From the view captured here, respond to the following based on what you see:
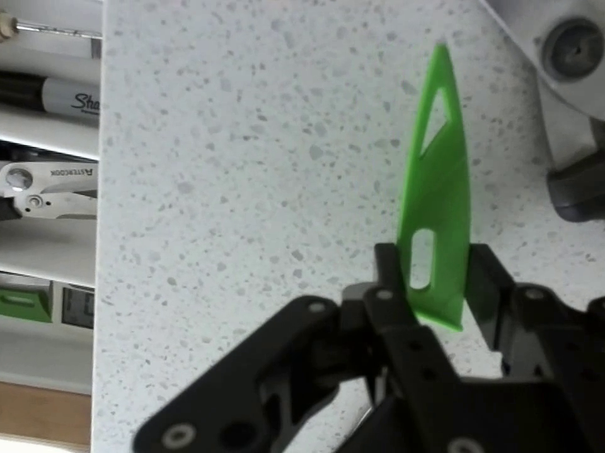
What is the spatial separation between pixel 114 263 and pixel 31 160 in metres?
0.169

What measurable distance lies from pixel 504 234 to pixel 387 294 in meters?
0.078

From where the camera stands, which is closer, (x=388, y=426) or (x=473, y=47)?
(x=388, y=426)

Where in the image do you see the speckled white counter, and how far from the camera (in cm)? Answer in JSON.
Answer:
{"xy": [242, 188], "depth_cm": 17.6}

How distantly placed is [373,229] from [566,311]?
0.078 meters

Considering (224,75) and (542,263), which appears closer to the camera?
(224,75)

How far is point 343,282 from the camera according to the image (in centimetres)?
19.0

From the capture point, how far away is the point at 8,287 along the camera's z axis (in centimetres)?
38.3

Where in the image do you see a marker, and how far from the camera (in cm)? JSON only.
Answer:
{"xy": [28, 90], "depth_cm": 30.9}

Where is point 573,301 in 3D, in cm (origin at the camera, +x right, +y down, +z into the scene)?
(11.6, 3.2, 18.8)

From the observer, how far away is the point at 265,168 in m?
0.172

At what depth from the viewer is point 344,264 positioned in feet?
0.612

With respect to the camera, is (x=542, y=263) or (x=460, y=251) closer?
(x=460, y=251)

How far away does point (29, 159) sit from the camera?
319mm

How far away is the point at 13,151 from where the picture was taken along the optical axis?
0.318 metres

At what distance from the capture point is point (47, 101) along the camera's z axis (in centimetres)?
31.1

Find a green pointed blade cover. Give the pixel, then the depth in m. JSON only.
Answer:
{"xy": [443, 188], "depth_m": 0.151}

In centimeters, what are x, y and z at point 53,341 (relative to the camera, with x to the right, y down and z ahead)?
(-20.0, 9.4, 39.4)

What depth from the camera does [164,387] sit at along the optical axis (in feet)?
0.710
